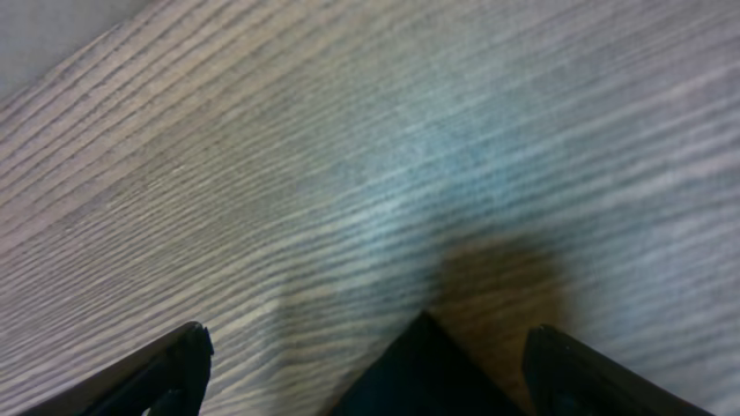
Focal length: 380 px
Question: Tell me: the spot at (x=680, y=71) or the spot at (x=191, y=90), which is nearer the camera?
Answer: the spot at (x=680, y=71)

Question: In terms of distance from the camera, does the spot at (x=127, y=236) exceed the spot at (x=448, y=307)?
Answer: yes

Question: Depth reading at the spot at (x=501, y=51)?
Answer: approx. 12.6 centimeters

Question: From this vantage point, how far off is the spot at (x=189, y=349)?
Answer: approx. 8.4 centimeters

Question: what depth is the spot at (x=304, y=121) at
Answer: approx. 14.4 centimeters

